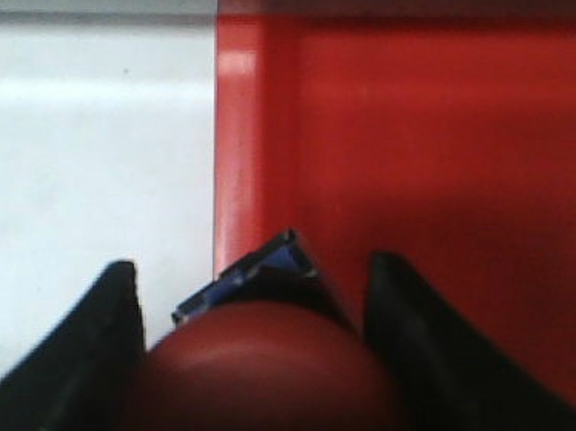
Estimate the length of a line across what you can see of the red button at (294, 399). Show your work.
Physical size ≈ 3.1 cm
Endpoints: (130, 399), (396, 399)
Size in the image = 396 − 130 = 266 px
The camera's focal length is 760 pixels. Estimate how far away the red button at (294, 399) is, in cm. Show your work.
Distance from the camera = focal length × physical size / size in the image = 760 × 3.1 / 266 = 8.9 cm
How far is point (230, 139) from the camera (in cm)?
20.9
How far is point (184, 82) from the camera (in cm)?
24.4
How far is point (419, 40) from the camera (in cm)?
23.7
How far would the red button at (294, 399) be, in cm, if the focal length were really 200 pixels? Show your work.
Distance from the camera = focal length × physical size / size in the image = 200 × 3.1 / 266 = 2.3 cm
